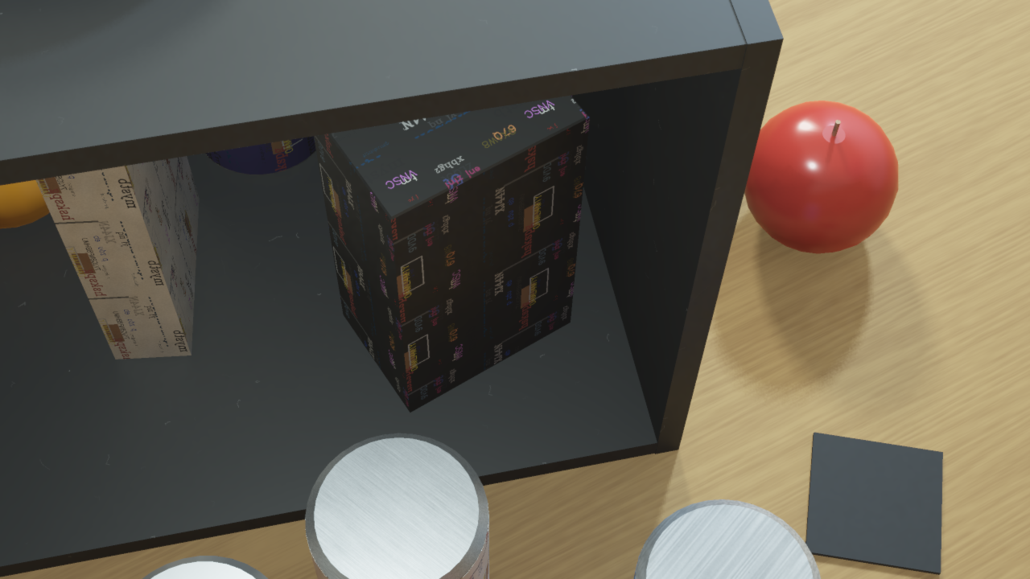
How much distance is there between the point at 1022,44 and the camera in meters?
0.874

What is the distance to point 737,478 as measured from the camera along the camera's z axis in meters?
0.727

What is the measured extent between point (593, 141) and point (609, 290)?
0.255ft

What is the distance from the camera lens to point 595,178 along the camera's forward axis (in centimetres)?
76.5

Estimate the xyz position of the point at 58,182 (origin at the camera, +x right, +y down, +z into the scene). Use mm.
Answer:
(-188, -44, 614)

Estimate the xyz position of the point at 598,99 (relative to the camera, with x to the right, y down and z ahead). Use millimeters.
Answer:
(40, -92, 722)

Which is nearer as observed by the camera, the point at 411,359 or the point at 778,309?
the point at 411,359

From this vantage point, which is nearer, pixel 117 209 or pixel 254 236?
pixel 117 209

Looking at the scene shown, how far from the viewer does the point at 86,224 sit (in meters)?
0.641

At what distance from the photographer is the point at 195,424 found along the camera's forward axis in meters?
0.725

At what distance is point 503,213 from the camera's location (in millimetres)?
632

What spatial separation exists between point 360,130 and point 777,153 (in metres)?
0.242

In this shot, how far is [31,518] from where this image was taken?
698 millimetres

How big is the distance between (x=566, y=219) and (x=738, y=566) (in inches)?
6.90

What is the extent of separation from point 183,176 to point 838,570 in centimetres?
37.3

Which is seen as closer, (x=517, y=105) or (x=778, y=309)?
(x=517, y=105)

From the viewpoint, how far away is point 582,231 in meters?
0.787
